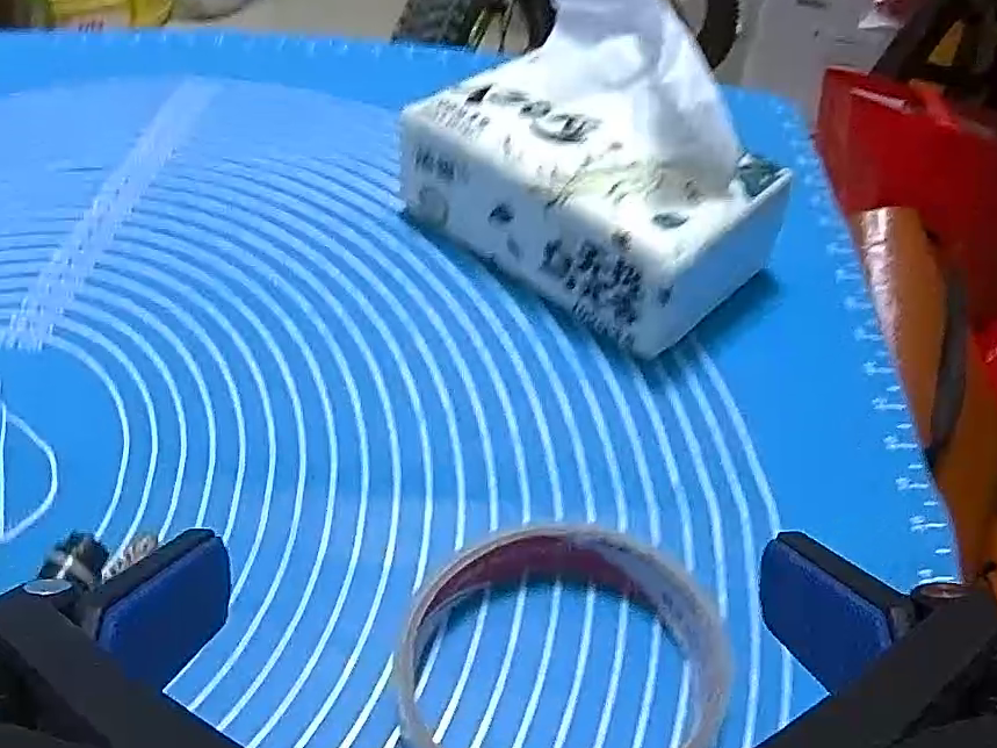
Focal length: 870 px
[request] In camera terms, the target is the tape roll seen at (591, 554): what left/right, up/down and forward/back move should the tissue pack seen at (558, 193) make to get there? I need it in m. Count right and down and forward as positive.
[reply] +0.006, +0.111, -0.060
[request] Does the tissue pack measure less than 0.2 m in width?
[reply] yes
